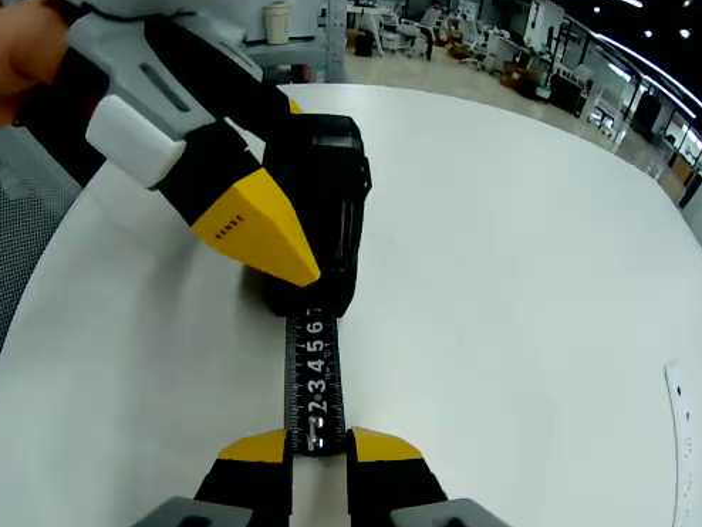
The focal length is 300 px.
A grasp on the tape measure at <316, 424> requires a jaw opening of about 0.9 in.
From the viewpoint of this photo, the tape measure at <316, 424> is 4.5 in away.
